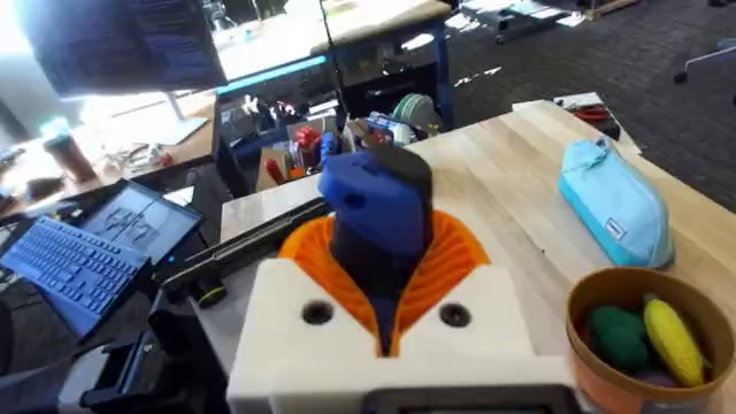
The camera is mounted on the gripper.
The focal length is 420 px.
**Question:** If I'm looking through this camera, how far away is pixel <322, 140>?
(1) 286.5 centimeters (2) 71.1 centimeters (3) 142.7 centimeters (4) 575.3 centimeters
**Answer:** 3

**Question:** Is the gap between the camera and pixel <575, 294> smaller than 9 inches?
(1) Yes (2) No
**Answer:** 2

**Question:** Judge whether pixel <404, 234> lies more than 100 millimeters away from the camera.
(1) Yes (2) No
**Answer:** 1

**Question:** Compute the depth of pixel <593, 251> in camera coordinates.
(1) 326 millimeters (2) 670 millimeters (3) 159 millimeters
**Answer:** 2

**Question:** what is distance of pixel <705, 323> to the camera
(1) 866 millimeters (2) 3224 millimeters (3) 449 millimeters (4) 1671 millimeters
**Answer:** 3

